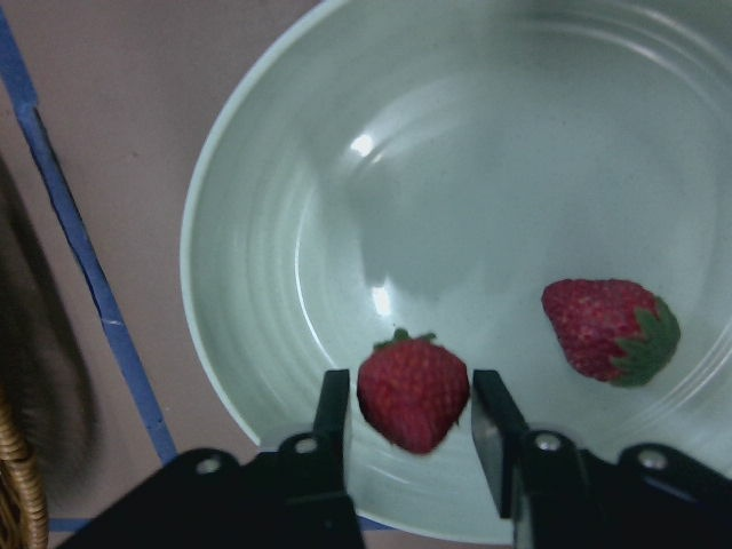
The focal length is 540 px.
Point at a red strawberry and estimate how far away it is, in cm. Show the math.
Position in the image: (615, 331)
Endpoints: (610, 279), (610, 382)
Size in pixels = 382 - 279 = 103 px
True size ~ 3.0 cm
Depth = focal length * true size / size in pixels = 540 * 3.0 / 103 = 15.7 cm
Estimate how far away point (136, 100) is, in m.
0.163
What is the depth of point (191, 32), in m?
0.153
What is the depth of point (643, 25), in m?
0.129
